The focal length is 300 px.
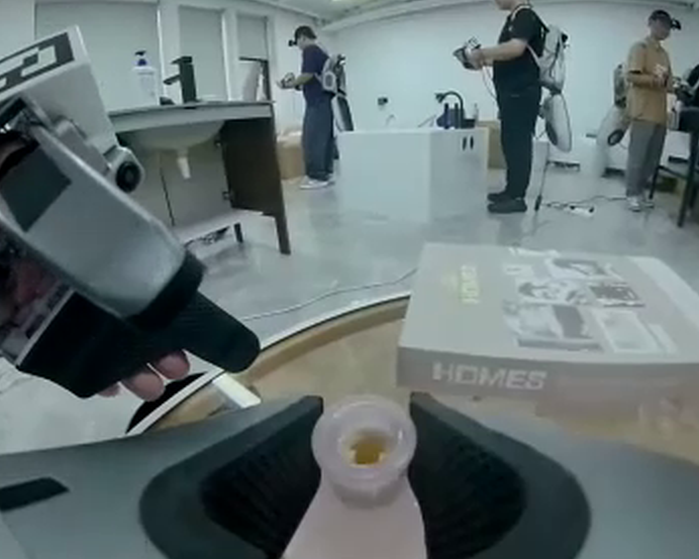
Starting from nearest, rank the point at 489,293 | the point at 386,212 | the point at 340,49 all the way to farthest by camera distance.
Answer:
the point at 489,293 < the point at 386,212 < the point at 340,49

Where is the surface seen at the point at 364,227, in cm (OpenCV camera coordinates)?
(9.4, -33.0, 189.2)

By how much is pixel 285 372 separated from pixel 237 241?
172.2 centimetres

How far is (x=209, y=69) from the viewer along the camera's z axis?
3725 mm

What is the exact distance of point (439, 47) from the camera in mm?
3983

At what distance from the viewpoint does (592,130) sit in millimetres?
3357

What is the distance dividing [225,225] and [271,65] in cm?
462.9

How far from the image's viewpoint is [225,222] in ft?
4.751

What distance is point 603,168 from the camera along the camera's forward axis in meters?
3.307

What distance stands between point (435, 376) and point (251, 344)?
11.6cm

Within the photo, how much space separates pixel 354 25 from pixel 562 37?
4.629m

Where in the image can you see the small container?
[354, 541]

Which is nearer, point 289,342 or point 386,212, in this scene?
point 289,342

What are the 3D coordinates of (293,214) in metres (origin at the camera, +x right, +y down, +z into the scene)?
(-0.423, -0.483, 2.251)

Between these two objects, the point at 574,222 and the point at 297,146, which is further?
the point at 297,146

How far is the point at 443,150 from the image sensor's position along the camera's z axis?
1.837 m

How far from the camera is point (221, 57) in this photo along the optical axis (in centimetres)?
378.6

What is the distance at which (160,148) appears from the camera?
104.1cm
